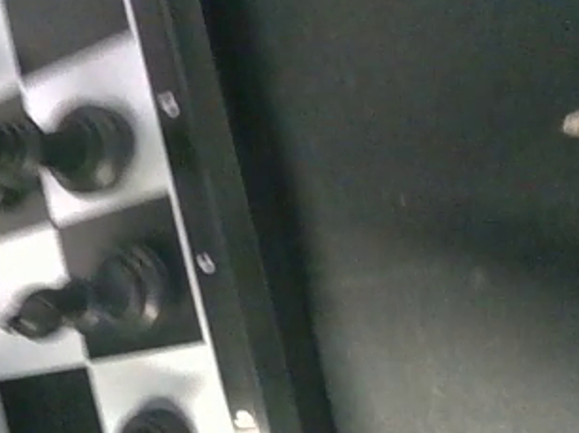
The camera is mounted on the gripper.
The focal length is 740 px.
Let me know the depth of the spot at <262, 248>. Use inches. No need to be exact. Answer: 6 in
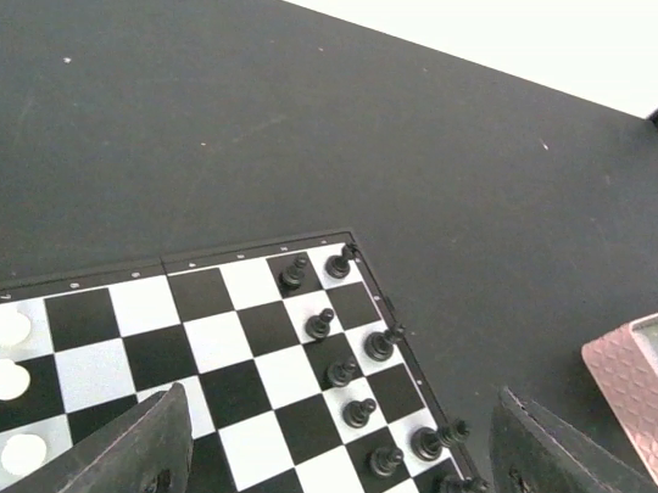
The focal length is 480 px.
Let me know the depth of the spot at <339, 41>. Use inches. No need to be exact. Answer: 21 in
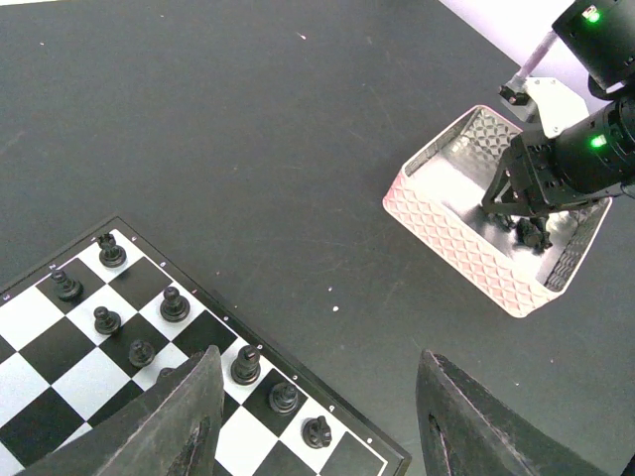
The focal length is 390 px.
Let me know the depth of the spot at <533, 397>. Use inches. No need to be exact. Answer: 12 in
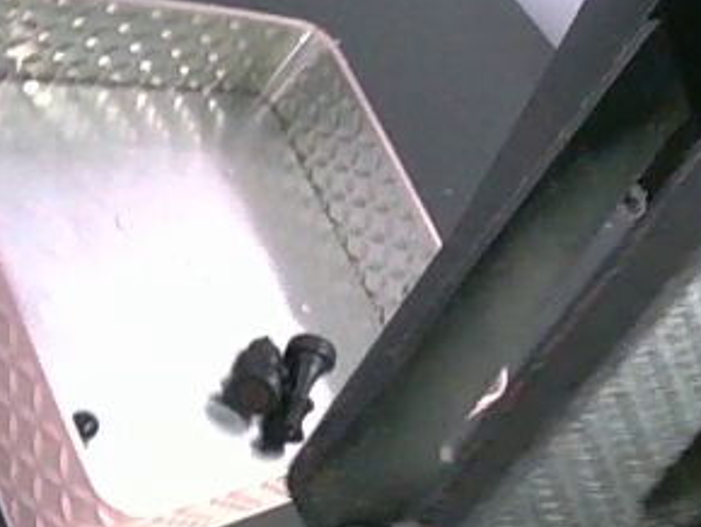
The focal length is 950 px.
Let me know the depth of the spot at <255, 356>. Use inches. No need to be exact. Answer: 13 in
